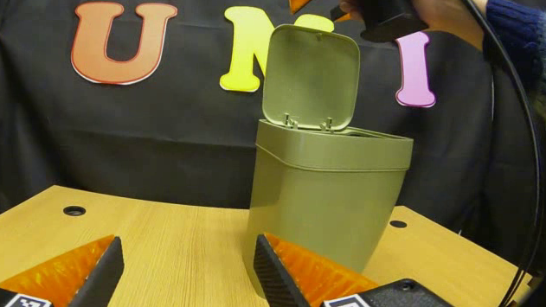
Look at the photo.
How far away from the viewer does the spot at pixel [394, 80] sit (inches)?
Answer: 32.8
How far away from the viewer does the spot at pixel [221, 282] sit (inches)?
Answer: 14.9
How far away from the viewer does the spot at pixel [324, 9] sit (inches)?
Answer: 30.6
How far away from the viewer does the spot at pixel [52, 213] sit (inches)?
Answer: 17.6
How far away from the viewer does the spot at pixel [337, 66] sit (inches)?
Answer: 18.5
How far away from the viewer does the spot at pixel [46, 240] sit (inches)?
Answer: 13.3
